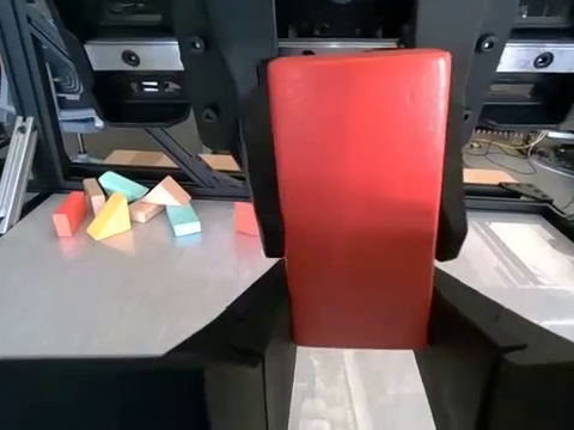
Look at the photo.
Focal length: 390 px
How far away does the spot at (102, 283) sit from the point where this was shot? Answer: 39.4 centimeters
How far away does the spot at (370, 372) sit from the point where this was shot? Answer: 31.3 centimeters
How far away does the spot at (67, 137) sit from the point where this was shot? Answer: 55.2 centimeters
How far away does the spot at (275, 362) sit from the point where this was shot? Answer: 7.3 centimeters
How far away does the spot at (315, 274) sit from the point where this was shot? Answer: 8.3 centimeters
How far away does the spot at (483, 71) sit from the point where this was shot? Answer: 11.6 centimeters
